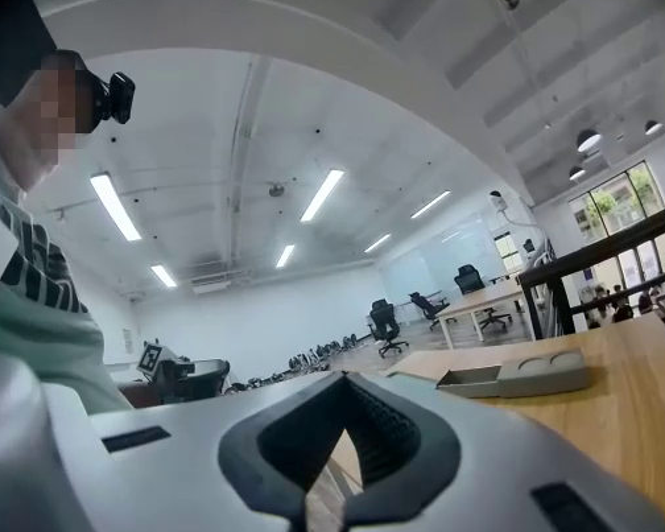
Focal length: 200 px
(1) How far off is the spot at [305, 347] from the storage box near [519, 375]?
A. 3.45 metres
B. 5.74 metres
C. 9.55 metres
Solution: B. 5.74 metres
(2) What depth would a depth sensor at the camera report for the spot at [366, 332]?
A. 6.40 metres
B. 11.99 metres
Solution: A. 6.40 metres
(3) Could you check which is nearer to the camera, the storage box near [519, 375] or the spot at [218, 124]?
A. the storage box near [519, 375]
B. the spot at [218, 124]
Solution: A. the storage box near [519, 375]
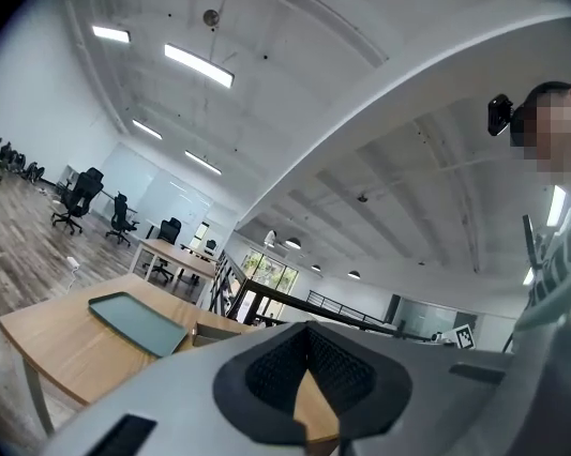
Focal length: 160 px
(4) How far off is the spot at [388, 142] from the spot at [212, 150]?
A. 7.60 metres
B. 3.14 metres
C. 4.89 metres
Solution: C. 4.89 metres
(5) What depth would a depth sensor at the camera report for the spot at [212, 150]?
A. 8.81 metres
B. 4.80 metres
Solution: B. 4.80 metres
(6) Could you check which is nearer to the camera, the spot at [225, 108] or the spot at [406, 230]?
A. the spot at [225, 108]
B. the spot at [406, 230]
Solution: A. the spot at [225, 108]
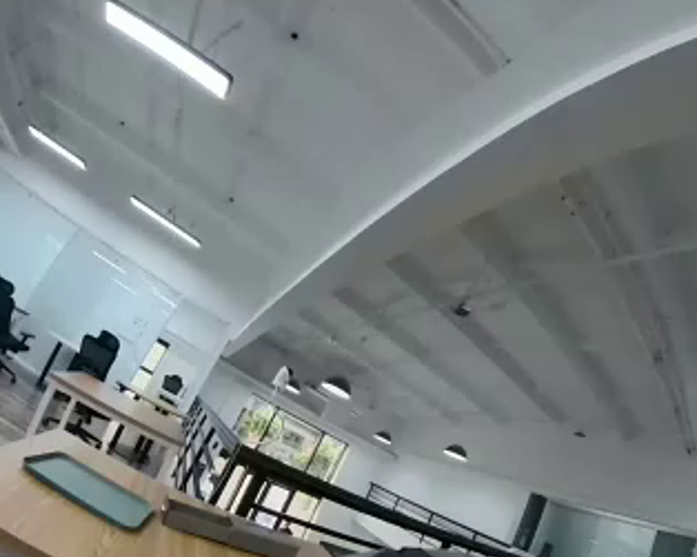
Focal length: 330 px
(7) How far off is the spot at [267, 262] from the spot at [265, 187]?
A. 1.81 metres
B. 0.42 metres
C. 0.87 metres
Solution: A. 1.81 metres
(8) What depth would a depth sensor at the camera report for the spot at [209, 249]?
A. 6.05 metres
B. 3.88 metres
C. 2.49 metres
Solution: A. 6.05 metres
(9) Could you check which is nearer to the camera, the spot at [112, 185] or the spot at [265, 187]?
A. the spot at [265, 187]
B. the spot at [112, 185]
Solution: A. the spot at [265, 187]
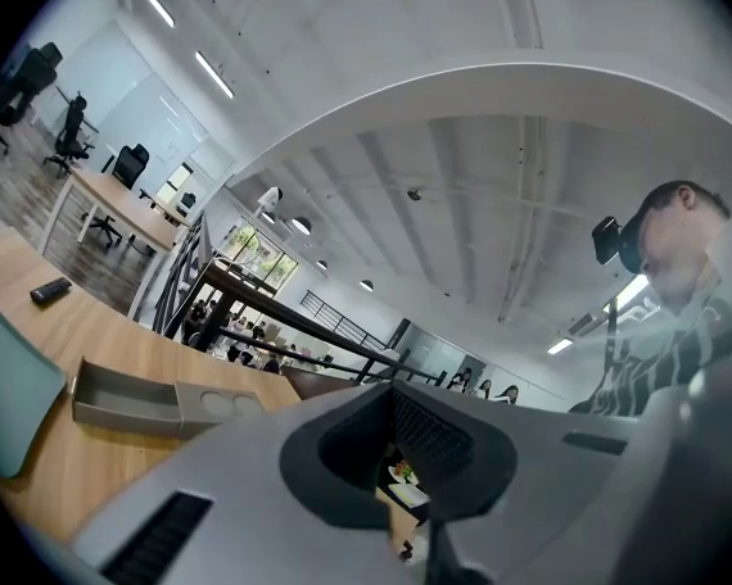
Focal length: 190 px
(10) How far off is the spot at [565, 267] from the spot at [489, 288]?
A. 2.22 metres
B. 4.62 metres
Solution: A. 2.22 metres
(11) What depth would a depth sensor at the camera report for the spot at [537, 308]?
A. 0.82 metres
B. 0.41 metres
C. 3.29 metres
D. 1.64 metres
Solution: C. 3.29 metres
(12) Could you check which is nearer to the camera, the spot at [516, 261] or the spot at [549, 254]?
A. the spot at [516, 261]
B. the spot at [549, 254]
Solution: B. the spot at [549, 254]
